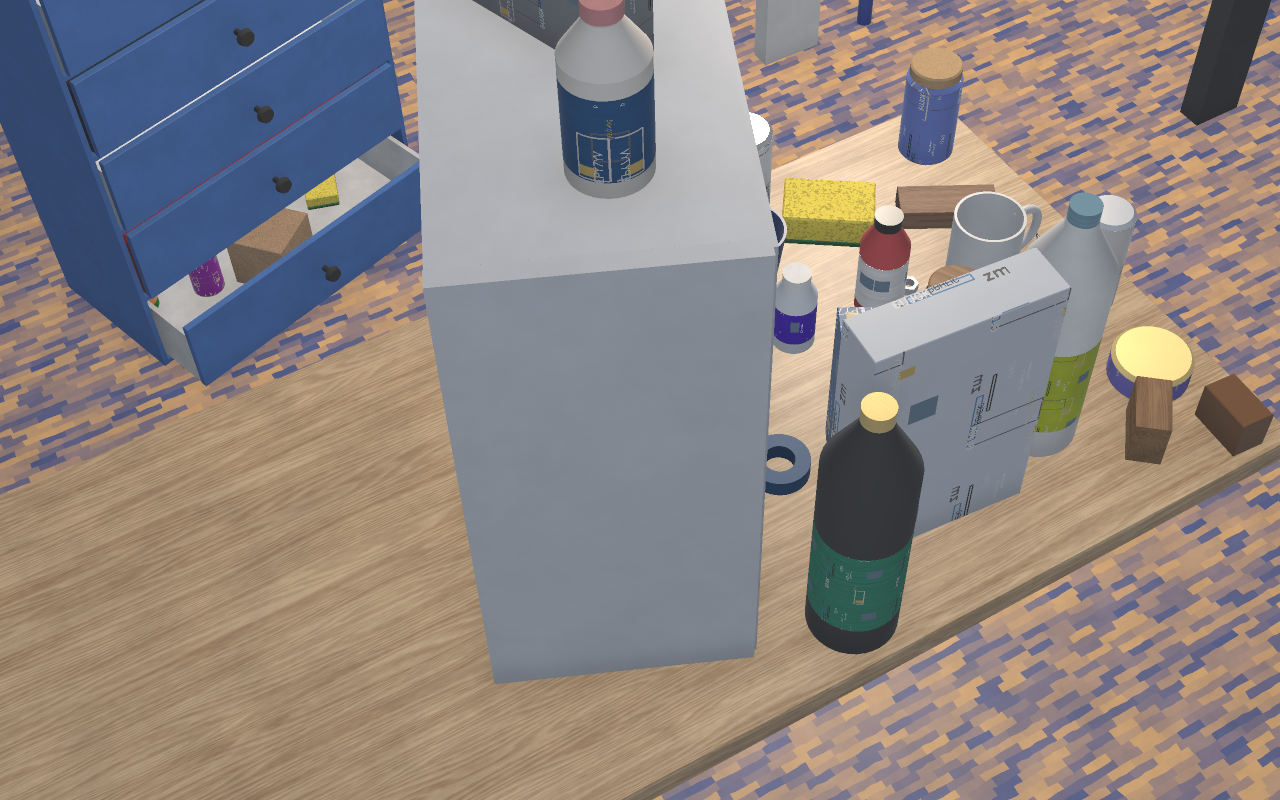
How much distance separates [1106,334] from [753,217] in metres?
0.758

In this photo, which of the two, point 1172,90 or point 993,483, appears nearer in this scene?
point 993,483

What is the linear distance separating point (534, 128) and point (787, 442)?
56.6 cm

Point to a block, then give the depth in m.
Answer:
(1233, 414), 1.672 m

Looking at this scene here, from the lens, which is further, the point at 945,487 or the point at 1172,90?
the point at 1172,90

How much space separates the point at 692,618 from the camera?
150.2 cm

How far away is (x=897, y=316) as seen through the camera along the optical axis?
1.428m

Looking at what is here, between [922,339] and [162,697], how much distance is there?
2.508 ft

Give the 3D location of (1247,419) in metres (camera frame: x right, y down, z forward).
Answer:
(0.601, 0.019, 1.667)

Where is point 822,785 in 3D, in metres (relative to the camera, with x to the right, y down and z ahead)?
(0.246, 0.519, 2.269)

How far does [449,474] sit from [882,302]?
0.496 meters

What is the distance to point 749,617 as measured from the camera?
4.955 ft

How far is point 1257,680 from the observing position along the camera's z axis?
2353mm

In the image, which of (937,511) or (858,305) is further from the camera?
(858,305)

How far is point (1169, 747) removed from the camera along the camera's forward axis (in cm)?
229.2

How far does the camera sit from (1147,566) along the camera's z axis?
2478 mm

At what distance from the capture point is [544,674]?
1549 millimetres

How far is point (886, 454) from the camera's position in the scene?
136.7 cm
